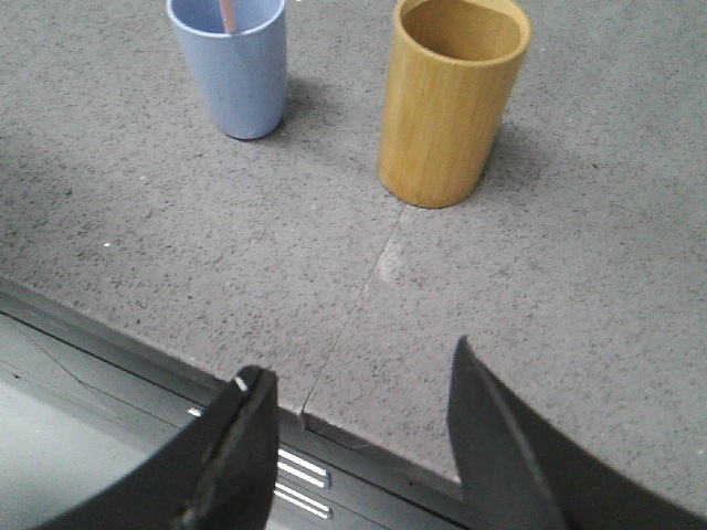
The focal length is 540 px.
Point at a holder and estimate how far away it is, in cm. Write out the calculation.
Pixel: (451, 99)
Edges: (386, 95), (504, 108)
Apparent size = √((504 - 386)² + (108 - 95)²) = 119 px
Actual size ≈ 7.4 cm
Distance from the camera = focal length · actual size / apparent size = 540 · 7.4 / 119 = 33.6 cm
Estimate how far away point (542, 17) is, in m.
0.547
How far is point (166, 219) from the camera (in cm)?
39.8
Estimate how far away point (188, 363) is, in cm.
33.9
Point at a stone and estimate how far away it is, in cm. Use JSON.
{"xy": [363, 293], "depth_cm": 36.9}
